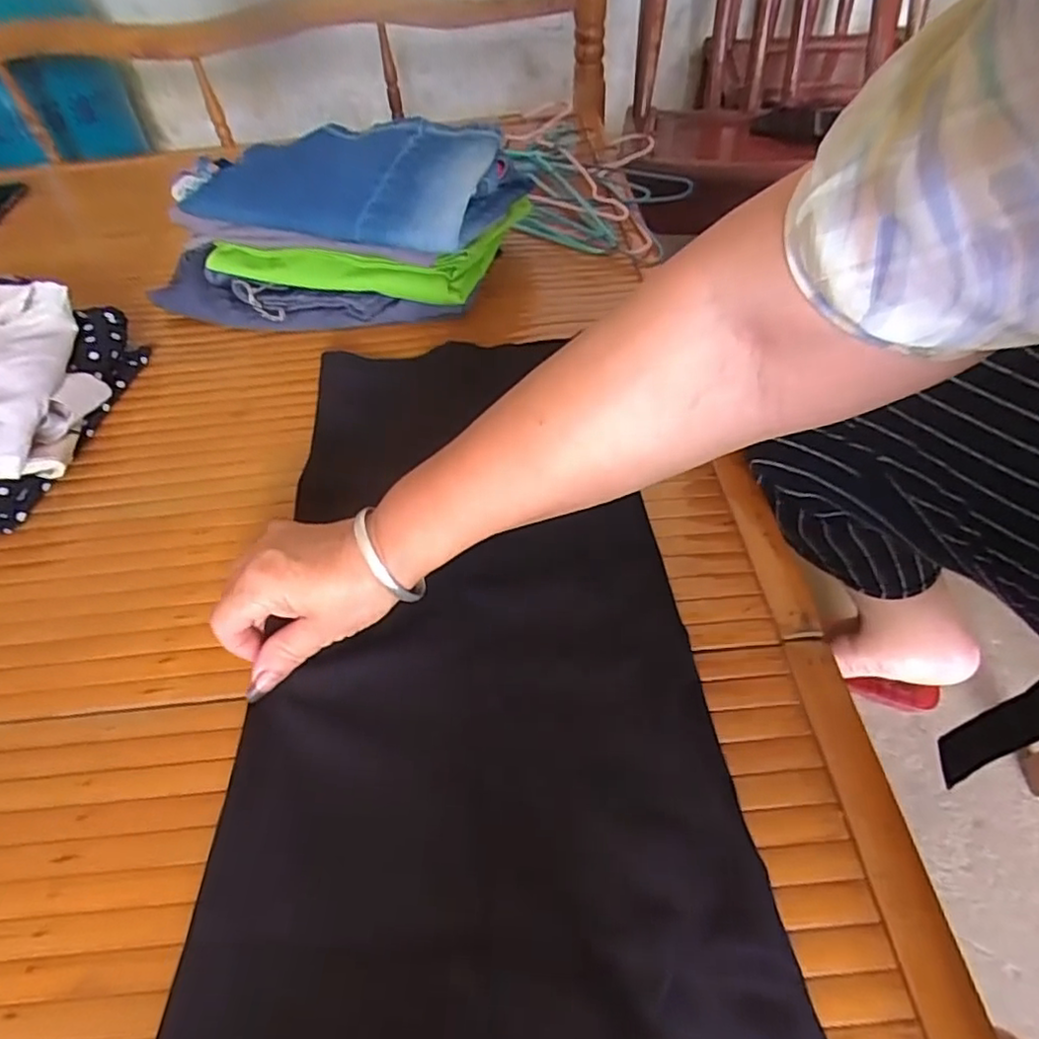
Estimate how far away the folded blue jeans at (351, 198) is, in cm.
60.3
